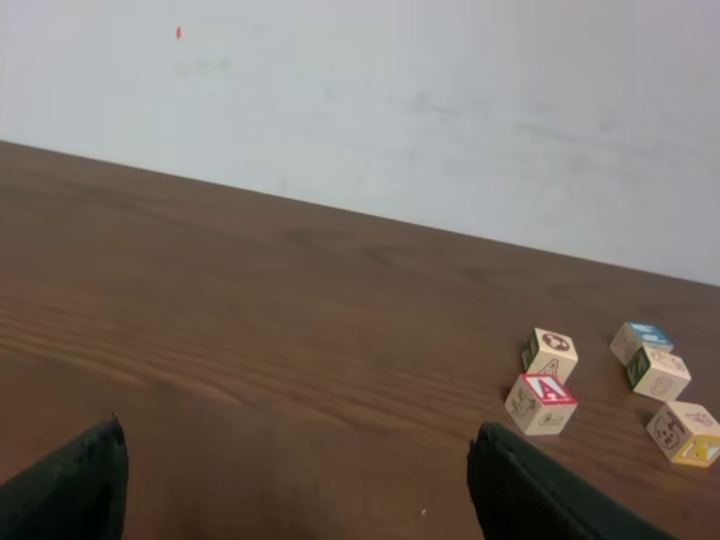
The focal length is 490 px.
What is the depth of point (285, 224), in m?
0.545
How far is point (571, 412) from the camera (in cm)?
33.0
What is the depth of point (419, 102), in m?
0.533
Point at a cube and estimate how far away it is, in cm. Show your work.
Location: (687, 433)
Endpoints: (667, 454), (709, 413)
Size in pixels = sqrt((709 - 667)^2 + (454 - 413)^2) = 59 px
True size: about 4.1 cm
Depth = focal length * true size / size in pixels = 490 * 4.1 / 59 = 34.1 cm
